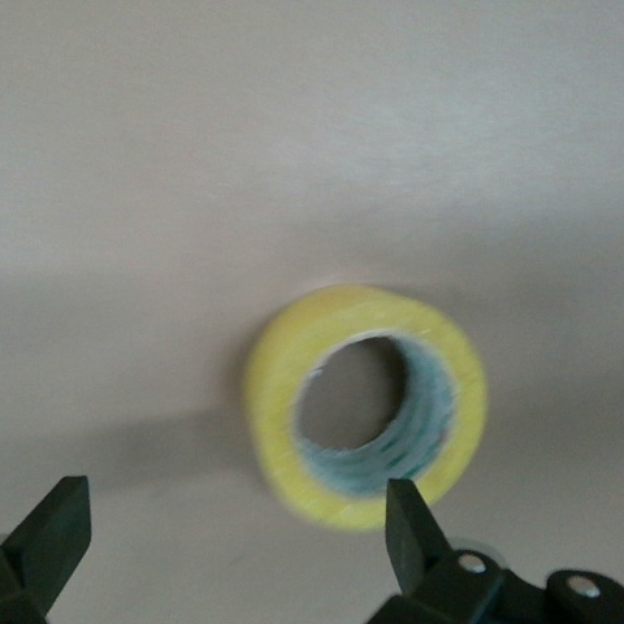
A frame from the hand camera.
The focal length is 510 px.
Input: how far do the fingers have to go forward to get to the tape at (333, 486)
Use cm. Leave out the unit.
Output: 6.7
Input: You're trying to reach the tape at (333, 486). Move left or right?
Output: right
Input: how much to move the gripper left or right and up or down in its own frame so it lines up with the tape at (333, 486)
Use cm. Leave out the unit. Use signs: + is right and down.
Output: (4.0, 2.2)
